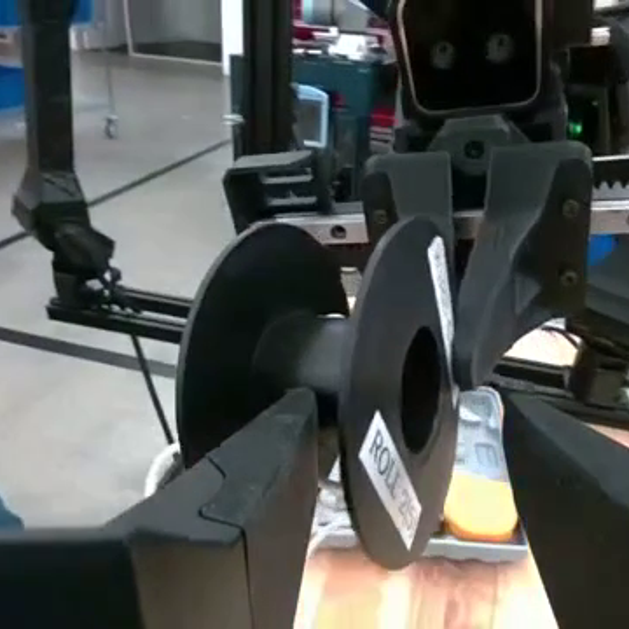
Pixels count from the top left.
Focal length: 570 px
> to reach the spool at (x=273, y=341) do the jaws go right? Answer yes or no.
no
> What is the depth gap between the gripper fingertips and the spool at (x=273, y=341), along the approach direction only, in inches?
I'd say 0.4 in.
